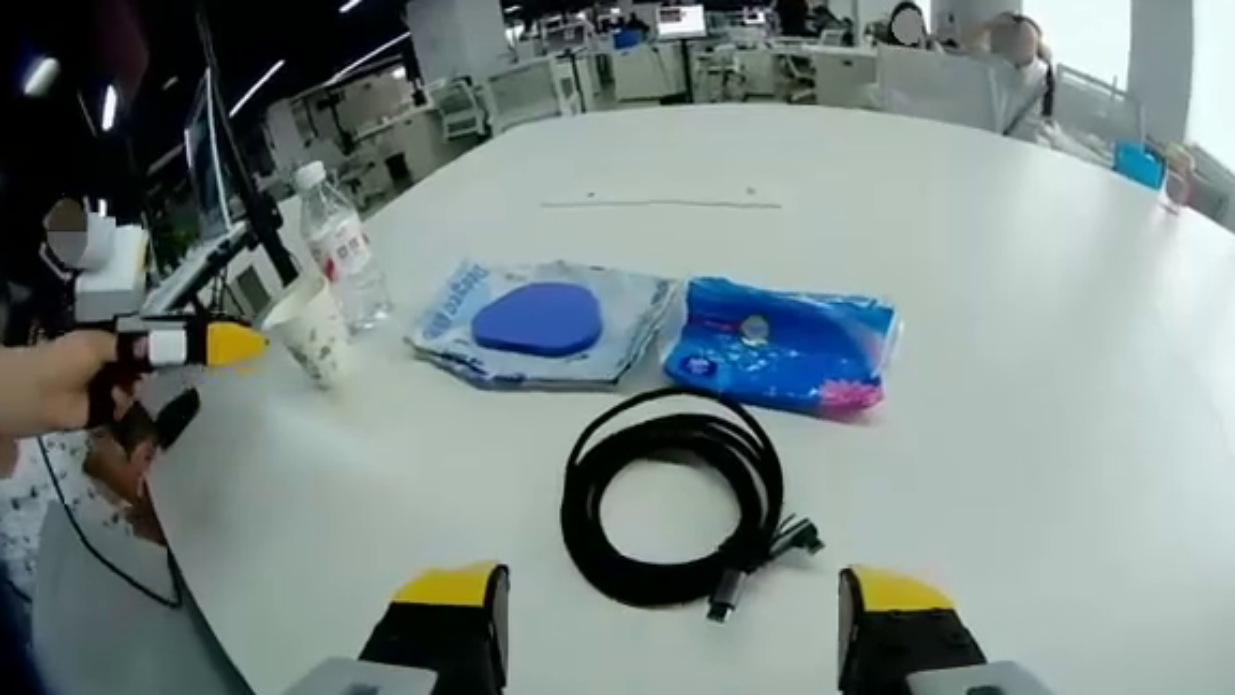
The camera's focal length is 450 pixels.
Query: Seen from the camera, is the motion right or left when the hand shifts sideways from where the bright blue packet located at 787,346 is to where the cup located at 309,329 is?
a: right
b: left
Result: b
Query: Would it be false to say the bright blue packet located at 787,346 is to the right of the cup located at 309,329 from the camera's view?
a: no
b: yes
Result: a
